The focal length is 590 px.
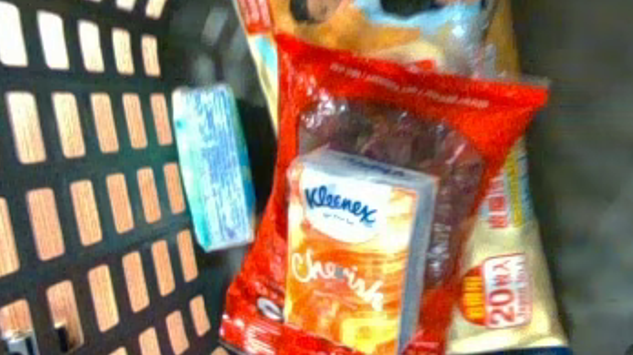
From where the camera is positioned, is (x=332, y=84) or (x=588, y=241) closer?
(x=332, y=84)

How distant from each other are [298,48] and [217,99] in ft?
0.156

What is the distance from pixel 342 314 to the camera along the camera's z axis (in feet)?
0.763

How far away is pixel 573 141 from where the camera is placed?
284mm

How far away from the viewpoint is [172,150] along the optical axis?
0.303 metres

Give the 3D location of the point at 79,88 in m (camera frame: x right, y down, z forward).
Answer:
(-0.096, -0.036, 0.242)

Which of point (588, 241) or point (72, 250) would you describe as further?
point (588, 241)

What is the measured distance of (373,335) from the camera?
230 mm

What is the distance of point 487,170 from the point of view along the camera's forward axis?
228mm

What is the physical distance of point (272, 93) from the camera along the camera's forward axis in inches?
10.74

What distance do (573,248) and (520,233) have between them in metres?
0.047

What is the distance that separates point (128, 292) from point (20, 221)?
0.065 meters

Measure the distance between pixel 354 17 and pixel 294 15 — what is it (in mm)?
27

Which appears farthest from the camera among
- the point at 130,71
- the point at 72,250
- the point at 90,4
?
the point at 130,71

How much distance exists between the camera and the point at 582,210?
0.285 meters

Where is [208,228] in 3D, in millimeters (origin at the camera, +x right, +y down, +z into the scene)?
(-48, 23, 268)

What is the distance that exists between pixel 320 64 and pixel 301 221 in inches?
2.53

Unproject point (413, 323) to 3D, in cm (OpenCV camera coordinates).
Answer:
(3.9, 5.8, 23.6)

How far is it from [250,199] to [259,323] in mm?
64

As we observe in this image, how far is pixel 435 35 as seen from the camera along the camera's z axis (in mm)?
243

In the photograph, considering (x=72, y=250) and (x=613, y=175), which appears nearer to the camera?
(x=72, y=250)

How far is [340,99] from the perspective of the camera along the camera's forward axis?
23.8 centimetres

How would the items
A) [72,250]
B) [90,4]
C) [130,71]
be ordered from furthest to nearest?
[130,71], [90,4], [72,250]
